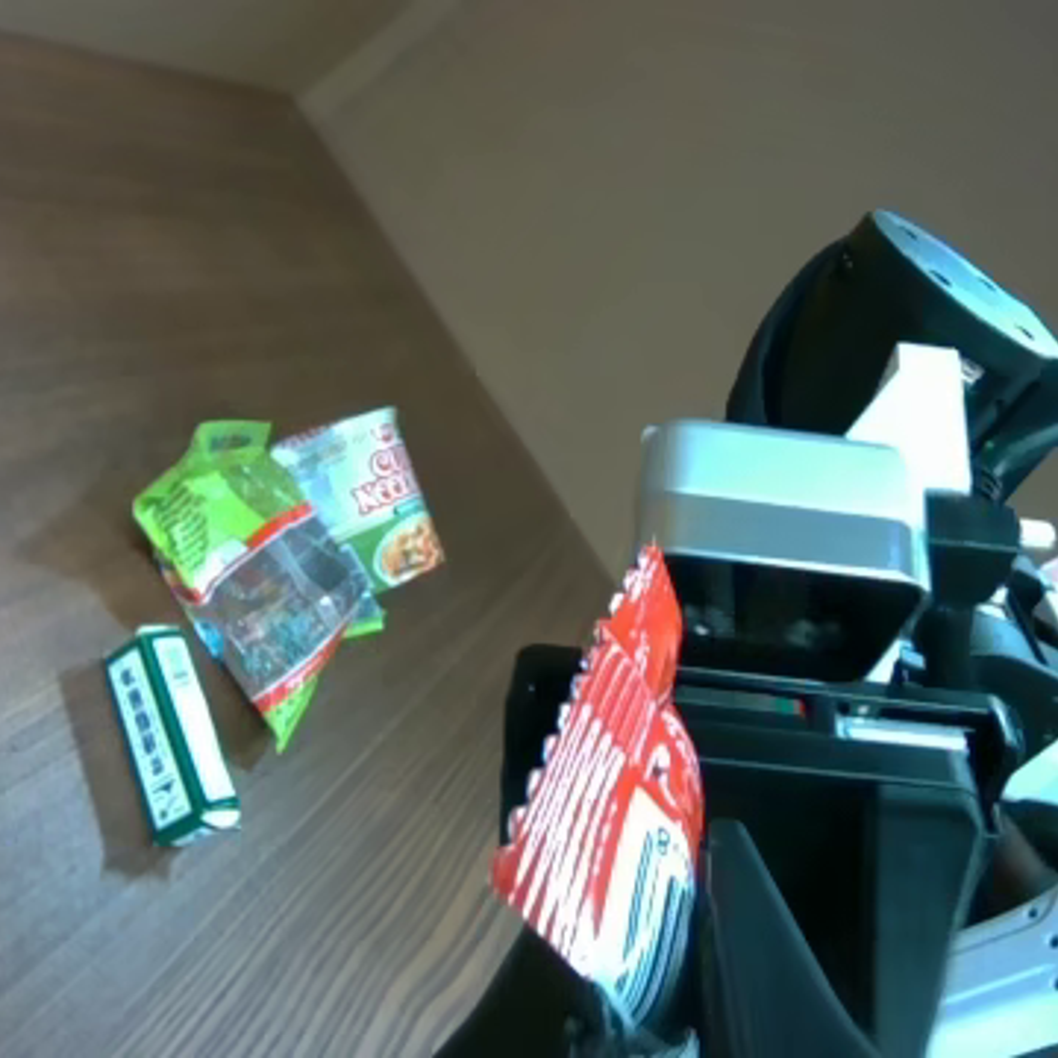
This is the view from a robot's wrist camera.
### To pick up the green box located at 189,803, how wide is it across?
1.5 inches.

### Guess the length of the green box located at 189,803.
3.8 inches.

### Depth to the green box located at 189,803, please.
16.8 inches.

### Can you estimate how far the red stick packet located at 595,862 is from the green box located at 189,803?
16.4 inches.

